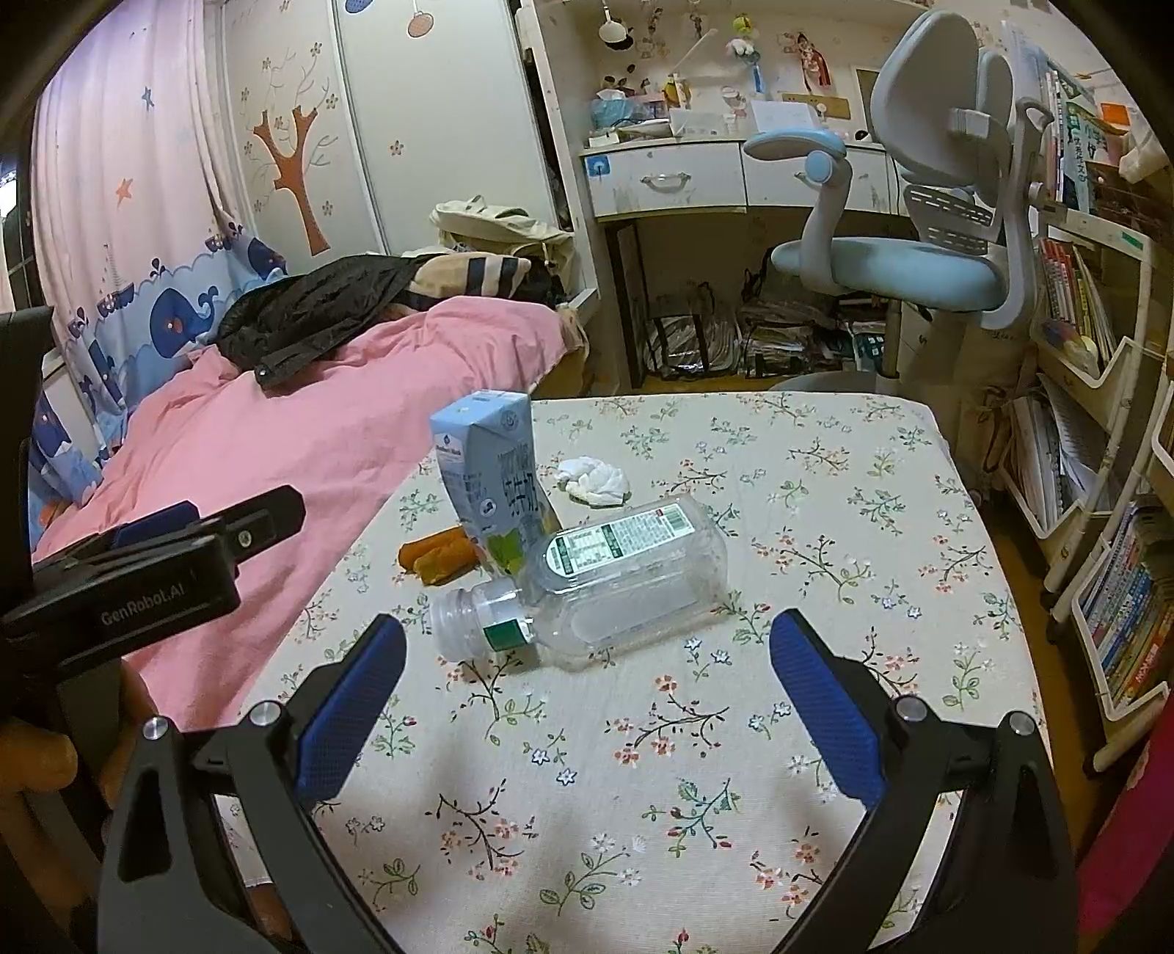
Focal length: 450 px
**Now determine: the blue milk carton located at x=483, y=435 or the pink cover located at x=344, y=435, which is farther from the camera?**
the pink cover

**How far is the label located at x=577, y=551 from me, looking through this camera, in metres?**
0.232 metres

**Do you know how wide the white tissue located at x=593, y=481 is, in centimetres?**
3.7 centimetres

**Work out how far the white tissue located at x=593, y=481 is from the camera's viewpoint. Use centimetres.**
35.1 centimetres

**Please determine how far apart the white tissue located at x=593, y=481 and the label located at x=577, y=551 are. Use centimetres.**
12.5 centimetres

